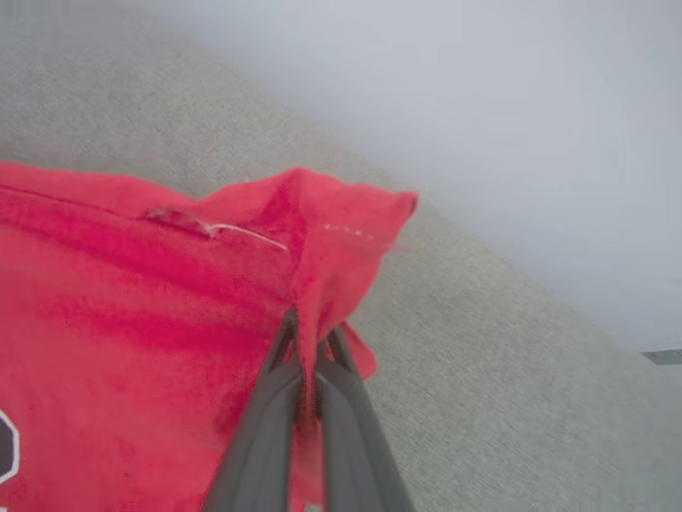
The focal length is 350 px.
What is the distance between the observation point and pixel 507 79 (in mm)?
289

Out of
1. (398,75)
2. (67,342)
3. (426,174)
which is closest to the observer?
(67,342)

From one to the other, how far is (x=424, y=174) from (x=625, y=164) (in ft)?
0.570

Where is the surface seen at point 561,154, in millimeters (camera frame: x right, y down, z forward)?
(189, -87, 321)

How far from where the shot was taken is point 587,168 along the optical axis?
32.1cm

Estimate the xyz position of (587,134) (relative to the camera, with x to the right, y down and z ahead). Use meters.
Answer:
(0.196, -0.097, 0.297)

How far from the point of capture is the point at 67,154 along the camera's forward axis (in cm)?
23.5

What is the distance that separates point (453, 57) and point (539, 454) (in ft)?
0.976

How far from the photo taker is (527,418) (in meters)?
0.246

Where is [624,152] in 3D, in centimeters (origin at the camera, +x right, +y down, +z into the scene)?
(22.4, -8.2, 29.6)

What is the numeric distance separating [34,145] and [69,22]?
5.81 inches

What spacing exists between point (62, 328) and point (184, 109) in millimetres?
192

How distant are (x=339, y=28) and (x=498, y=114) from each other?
0.520ft

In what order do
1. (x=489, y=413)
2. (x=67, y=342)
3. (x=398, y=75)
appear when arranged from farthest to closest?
1. (x=398, y=75)
2. (x=489, y=413)
3. (x=67, y=342)

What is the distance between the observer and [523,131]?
31.9 centimetres

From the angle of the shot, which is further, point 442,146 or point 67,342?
point 442,146

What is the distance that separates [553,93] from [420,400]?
0.817 feet

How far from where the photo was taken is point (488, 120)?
1.066 feet

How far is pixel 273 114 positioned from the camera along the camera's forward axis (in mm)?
270

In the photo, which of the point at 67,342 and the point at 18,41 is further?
the point at 18,41

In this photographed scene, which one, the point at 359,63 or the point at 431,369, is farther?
the point at 359,63

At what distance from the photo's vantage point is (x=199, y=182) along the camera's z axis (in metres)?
0.249

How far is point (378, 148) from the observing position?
1.342 feet
